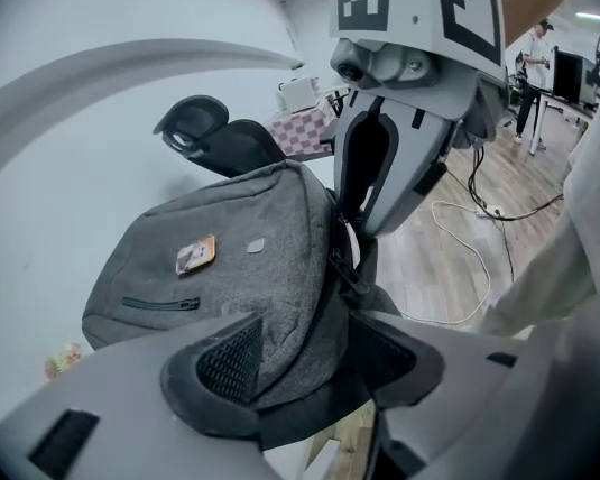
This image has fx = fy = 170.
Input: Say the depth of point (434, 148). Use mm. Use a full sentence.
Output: The distance from the camera to point (434, 148) is 65 mm.
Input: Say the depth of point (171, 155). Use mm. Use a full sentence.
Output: The distance from the camera to point (171, 155) is 668 mm.
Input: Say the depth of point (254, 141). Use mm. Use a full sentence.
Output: The distance from the camera to point (254, 141) is 481 mm.
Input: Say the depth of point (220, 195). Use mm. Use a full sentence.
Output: The distance from the camera to point (220, 195) is 266 mm.
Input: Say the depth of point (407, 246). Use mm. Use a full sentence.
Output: The distance from the camera to point (407, 246) is 946 mm.
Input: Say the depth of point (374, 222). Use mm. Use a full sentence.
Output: The distance from the camera to point (374, 222) is 115 mm.
